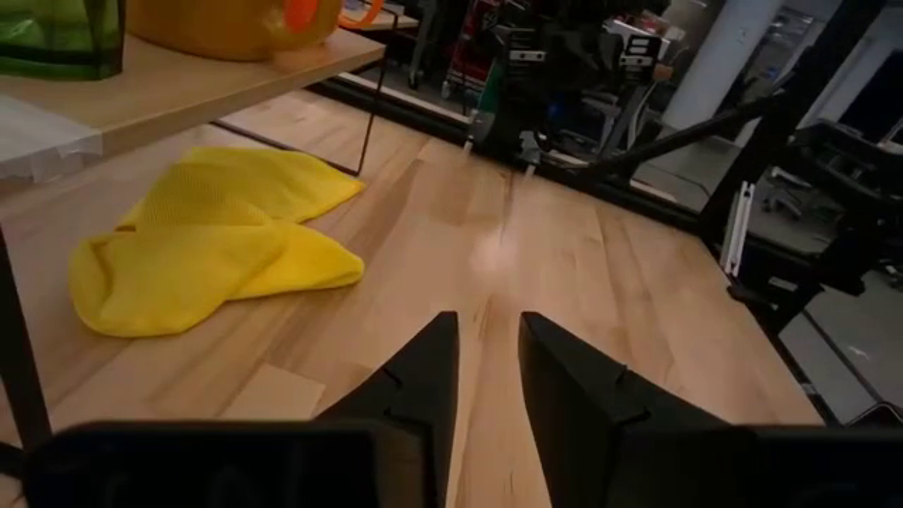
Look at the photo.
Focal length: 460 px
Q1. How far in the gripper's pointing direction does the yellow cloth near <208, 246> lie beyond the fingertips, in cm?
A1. 18.6 cm

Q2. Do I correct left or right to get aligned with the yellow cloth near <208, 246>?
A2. left

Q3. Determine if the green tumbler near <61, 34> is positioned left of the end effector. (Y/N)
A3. Y

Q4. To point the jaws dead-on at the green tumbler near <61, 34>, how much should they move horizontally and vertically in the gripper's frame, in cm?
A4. left by 16.9 cm, up by 7.8 cm

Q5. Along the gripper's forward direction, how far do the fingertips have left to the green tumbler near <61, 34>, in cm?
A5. 10.6 cm

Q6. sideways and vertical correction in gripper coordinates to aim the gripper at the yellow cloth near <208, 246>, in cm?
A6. left by 17.3 cm, down by 3.8 cm

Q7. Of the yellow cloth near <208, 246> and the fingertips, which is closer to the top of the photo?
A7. the yellow cloth near <208, 246>

